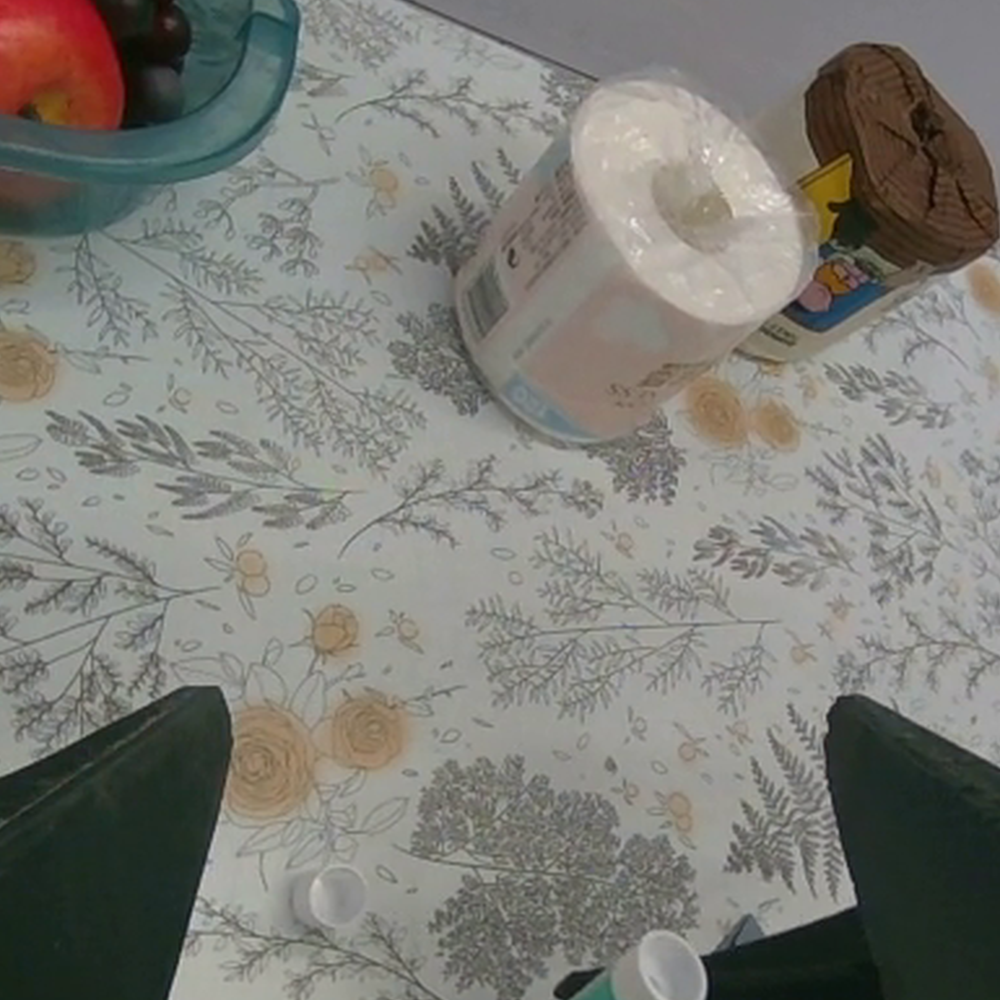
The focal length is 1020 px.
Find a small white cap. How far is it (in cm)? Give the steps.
Position in the image: (331, 900)
Endpoints: (292, 897), (367, 897)
Size in the image = 367 − 292 = 75 px
Real size ≈ 2.5 cm
Depth = focal length × real size / size in the image = 1020 × 2.5 / 75 = 34.0 cm
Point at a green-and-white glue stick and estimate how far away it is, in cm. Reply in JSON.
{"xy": [653, 985], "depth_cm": 23.3}
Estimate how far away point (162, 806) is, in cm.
12.4
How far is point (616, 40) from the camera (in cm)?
54.0
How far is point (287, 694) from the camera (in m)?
0.361
